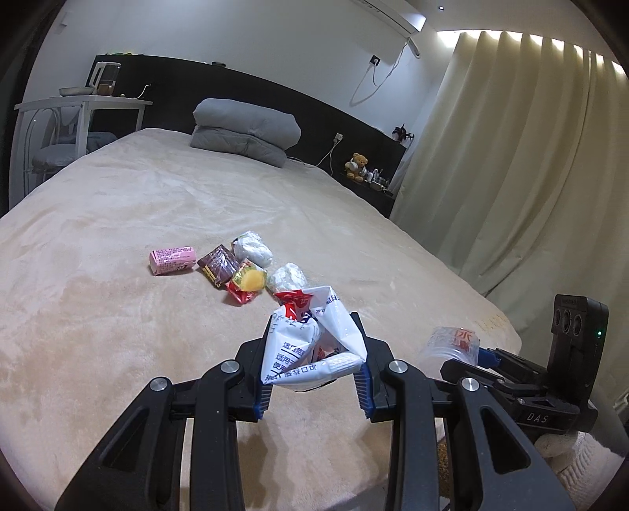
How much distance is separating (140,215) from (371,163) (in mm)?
2215

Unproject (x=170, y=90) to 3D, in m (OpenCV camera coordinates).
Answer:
(-1.061, -1.255, 1.197)

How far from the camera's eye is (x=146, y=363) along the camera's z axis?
16.5cm

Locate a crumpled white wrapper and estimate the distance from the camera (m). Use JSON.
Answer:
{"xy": [310, 346], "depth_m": 0.077}

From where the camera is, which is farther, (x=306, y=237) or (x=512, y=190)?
(x=512, y=190)

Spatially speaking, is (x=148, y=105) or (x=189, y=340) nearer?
(x=189, y=340)

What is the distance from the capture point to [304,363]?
7.4 cm

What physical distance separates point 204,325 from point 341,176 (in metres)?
2.065

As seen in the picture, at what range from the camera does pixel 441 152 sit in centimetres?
168.5

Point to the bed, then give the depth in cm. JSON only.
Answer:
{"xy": [118, 314], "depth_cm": 18.5}

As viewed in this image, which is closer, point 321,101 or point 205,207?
point 205,207

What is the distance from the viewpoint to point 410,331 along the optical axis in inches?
15.50

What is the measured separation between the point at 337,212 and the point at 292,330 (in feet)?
2.768

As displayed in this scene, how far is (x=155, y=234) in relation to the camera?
1.094 ft

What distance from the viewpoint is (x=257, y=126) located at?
4.112 ft

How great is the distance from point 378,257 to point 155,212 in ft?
1.812

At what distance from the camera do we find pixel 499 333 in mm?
528

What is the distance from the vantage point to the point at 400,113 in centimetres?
203.9

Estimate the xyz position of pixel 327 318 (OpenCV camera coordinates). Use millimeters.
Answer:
(4, 20, 84)
